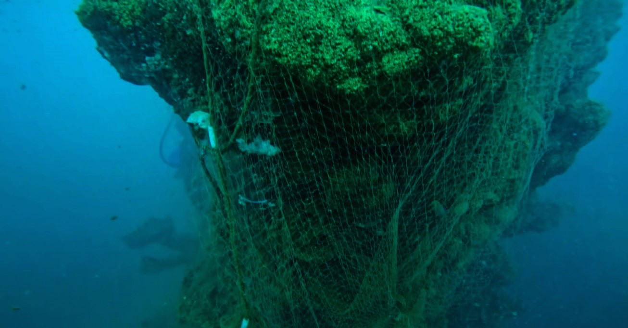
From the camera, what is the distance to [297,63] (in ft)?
5.17

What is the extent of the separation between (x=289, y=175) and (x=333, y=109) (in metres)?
0.75

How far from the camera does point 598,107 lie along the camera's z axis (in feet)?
26.0

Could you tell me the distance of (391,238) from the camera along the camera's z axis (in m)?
2.53

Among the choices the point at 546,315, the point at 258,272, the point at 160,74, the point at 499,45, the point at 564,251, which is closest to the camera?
the point at 499,45

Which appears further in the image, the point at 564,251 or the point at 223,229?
the point at 564,251

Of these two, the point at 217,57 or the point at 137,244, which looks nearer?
the point at 217,57

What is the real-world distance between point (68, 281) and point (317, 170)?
29.4 m

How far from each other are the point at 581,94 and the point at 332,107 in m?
10.8

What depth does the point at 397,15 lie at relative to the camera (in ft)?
5.10

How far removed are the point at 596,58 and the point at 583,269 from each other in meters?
14.0

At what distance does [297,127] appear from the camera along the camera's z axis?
2.03 metres

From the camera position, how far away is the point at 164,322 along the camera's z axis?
14070 millimetres

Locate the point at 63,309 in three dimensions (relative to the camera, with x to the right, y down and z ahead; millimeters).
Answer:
(-17059, 9863, 19422)

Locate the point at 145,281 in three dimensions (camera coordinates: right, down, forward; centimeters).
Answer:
(-1171, 813, 1983)

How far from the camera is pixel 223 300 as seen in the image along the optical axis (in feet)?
18.6

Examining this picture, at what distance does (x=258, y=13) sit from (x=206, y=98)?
1126mm

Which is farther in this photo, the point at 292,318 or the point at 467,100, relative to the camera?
the point at 292,318

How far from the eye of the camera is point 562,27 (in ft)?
9.04

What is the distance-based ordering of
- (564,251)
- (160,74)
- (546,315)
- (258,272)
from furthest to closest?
(564,251) > (546,315) > (160,74) > (258,272)

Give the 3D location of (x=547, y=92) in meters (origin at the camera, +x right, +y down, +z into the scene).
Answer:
(2.89, -0.88, 3.53)

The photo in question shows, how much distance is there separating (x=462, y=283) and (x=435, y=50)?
638cm

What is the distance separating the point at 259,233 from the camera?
267 cm
